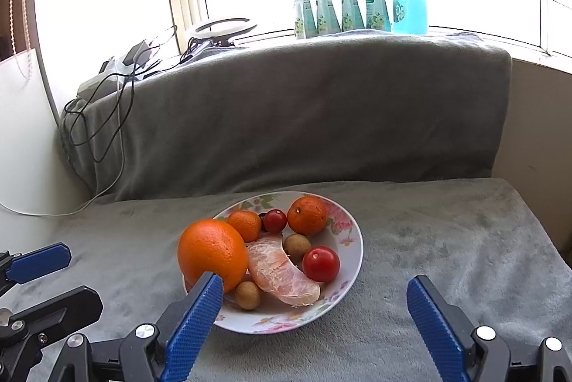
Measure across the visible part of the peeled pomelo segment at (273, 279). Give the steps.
Physical span ≈ 3.5 cm
Edge pixels: (261, 289), (293, 264)
Apparent span = sqrt((293 - 261)^2 + (289 - 264)^2) = 41 px
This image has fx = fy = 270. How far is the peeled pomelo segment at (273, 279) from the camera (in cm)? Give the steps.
Distance from the camera = focal length * physical span / apparent span = 270 * 3.5 / 41 = 23.0 cm
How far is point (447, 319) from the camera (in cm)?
7.7
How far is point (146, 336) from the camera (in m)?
0.065
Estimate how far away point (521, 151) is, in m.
0.336
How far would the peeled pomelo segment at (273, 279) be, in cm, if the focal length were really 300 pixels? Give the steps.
Distance from the camera = focal length * physical span / apparent span = 300 * 3.5 / 41 = 25.6 cm
